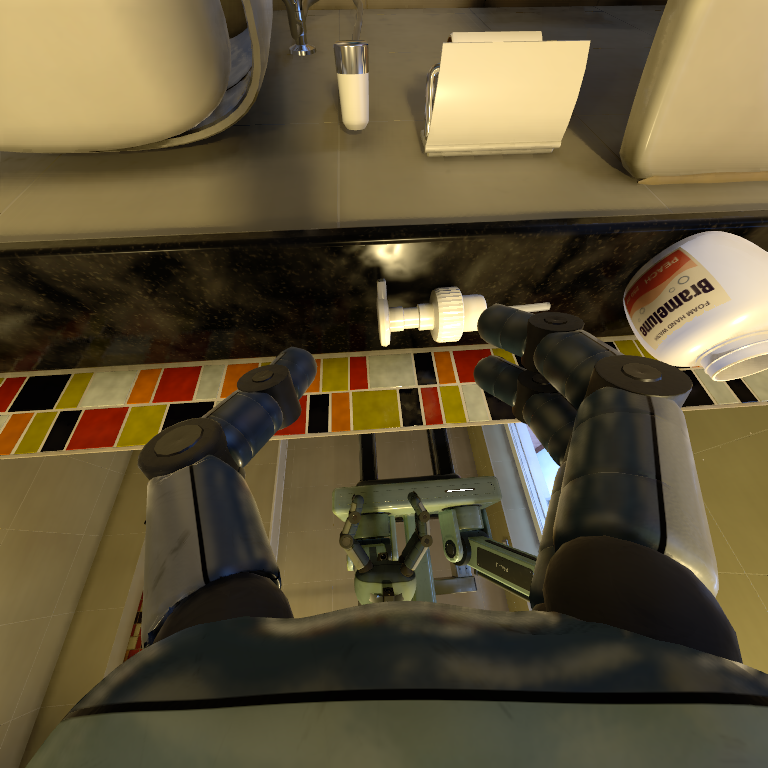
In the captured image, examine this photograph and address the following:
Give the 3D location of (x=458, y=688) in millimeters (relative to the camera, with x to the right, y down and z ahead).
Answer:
(6, 26, 25)

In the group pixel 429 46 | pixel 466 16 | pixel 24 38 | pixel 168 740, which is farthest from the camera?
pixel 466 16

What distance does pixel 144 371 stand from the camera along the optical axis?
34.5 cm

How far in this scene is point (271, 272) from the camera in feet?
0.82

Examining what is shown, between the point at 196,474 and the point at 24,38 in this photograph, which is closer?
the point at 196,474

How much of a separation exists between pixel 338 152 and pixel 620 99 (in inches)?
17.77

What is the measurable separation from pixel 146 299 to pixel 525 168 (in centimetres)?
42.2

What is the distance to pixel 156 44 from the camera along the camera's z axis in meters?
0.25

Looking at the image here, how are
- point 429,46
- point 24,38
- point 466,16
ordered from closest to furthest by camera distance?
point 24,38 → point 429,46 → point 466,16

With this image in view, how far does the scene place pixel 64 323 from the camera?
0.920 ft

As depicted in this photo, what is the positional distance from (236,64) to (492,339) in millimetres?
601

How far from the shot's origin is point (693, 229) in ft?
0.80

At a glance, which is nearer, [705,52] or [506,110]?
[705,52]

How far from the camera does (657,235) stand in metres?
0.25

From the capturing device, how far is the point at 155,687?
0.03 metres

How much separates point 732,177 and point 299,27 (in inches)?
27.24

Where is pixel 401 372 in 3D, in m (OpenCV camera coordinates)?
(0.020, -0.013, 0.345)

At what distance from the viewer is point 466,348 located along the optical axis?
1.192 feet

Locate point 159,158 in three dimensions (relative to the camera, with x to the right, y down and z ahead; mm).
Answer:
(-268, -269, 352)

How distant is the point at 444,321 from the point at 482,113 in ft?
0.85

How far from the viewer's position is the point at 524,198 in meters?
0.31

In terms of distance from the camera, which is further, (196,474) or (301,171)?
(301,171)

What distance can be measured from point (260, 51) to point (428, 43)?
534 millimetres
